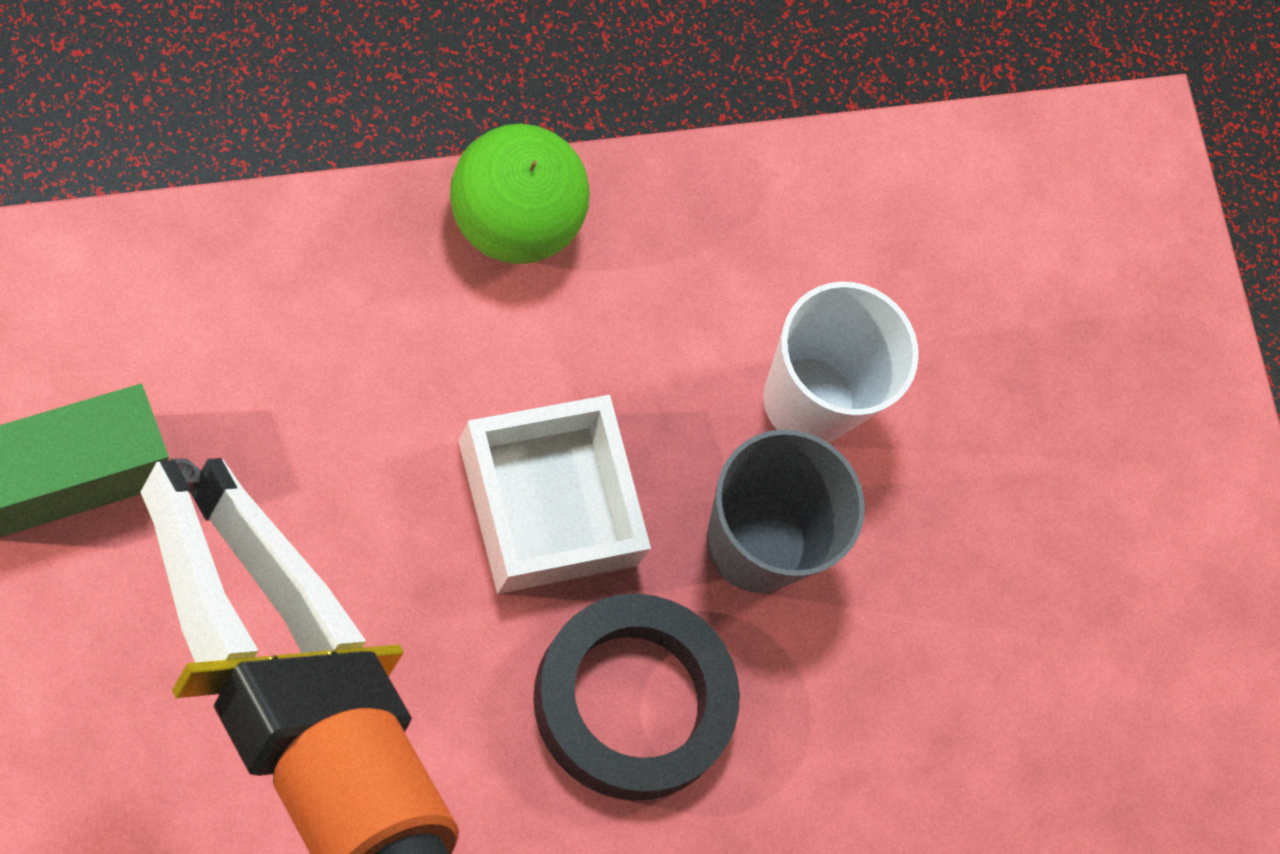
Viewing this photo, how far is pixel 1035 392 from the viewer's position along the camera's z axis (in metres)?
2.137

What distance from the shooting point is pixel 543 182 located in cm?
203.2

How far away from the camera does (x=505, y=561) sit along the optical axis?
1.995 metres

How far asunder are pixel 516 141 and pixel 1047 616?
1.371 ft

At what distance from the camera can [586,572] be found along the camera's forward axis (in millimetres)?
2031

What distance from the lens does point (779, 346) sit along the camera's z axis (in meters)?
2.023

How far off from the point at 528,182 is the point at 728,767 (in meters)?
0.352

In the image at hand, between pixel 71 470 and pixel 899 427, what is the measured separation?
49.6 centimetres

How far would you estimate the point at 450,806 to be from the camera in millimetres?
1980

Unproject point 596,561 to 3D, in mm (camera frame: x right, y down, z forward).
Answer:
(-25, 76, 2012)

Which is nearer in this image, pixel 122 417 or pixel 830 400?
pixel 122 417

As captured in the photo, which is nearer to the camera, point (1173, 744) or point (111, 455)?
point (111, 455)

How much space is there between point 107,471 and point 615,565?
297mm

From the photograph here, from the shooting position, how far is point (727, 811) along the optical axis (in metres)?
2.013

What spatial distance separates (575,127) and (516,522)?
92.6 cm

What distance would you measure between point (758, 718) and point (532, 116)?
983mm

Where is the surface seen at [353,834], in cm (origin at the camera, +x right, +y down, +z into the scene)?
(-13.0, 18.4, 160.9)

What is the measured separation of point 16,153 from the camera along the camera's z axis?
280.5cm

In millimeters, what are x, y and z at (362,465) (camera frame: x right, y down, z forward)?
(-159, 22, 2033)

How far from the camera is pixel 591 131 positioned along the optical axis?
9.566 ft
